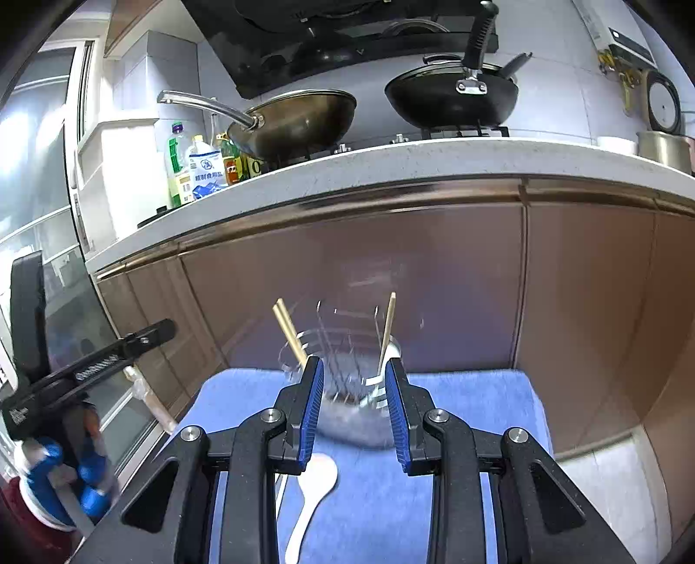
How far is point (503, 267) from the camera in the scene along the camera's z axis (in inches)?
12.27

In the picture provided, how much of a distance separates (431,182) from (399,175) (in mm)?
39

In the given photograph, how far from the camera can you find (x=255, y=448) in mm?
62

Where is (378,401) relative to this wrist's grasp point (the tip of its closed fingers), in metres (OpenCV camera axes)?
(0.025, 0.076, 0.140)

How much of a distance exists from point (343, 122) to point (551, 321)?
1.890ft

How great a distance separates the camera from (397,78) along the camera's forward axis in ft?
1.310

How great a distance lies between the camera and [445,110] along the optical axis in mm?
417

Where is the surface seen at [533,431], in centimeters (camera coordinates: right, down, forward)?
(23.1, 17.4, 25.4)

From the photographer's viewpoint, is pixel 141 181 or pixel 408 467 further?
pixel 141 181

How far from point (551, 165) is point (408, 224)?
0.202m

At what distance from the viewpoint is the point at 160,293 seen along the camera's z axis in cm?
48.1

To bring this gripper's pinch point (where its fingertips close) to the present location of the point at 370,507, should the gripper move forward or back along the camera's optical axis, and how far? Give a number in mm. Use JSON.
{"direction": "forward", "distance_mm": 99}

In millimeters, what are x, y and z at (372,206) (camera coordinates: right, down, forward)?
(23, -109, 313)

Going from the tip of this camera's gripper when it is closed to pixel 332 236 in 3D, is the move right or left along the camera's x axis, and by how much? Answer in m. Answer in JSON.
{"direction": "left", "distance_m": 0.029}

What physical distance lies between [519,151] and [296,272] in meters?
0.340

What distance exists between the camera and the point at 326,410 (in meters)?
0.305

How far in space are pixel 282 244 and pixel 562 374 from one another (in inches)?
20.85

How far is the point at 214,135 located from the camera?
0.619 m

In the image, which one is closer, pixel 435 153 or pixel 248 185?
pixel 435 153

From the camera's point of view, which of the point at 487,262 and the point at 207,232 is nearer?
the point at 487,262

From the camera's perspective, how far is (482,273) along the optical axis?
0.323 m

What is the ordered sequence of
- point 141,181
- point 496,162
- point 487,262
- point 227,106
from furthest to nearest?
1. point 141,181
2. point 227,106
3. point 487,262
4. point 496,162

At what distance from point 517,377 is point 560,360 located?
0.354 ft

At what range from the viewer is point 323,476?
0.851ft

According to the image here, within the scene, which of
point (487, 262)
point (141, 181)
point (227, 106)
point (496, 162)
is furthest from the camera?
point (141, 181)

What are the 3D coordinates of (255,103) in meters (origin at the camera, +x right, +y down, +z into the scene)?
(-0.360, -0.706, 0.747)

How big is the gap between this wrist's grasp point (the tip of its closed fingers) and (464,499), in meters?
0.088
